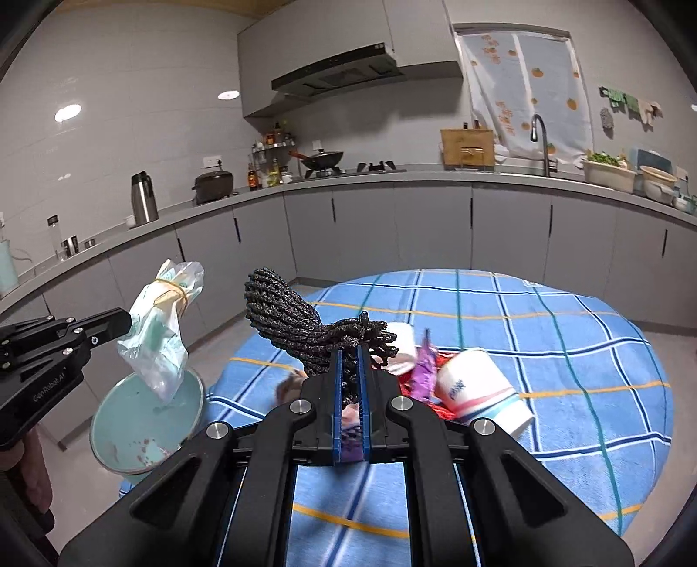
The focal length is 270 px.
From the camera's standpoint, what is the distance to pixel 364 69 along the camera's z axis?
1385mm

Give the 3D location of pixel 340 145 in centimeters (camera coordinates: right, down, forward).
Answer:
(-3.3, -115.1, 198.6)

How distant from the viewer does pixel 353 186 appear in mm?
1505

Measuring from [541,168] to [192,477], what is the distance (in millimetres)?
2033

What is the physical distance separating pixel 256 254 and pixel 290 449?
5.636 ft

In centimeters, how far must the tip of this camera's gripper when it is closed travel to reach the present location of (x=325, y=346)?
1.3

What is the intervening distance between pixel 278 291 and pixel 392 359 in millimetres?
150

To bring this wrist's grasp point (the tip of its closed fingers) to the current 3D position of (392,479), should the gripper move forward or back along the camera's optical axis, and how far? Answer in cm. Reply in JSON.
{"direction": "forward", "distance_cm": 5.0}

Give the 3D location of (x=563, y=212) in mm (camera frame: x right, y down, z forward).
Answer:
(1071, -361, 959)

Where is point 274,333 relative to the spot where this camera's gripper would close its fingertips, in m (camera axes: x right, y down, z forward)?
(-0.044, -0.008, 0.030)

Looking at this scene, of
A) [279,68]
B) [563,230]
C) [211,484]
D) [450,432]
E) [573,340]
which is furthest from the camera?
[279,68]

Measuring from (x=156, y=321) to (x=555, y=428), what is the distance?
14.43 inches

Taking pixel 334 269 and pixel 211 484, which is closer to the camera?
pixel 211 484

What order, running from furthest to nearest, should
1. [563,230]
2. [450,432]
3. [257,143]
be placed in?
[257,143], [563,230], [450,432]

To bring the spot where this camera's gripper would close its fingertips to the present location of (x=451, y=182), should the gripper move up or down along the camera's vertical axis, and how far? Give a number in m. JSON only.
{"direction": "up", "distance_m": 0.560}

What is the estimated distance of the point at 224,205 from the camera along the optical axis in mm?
1377

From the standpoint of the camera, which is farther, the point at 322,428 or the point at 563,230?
the point at 563,230

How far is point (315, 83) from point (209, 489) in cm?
219.7

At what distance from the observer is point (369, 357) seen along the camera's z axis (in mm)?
106

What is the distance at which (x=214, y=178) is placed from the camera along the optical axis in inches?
58.92

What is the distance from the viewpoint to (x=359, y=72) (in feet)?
4.706

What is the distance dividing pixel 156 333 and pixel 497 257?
1446 mm

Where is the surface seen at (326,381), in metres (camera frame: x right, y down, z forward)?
(-0.007, 0.036, 0.097)

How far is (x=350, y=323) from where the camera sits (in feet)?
0.444

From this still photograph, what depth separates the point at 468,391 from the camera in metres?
0.197

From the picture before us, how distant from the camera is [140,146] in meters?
1.243

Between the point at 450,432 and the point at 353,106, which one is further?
the point at 353,106
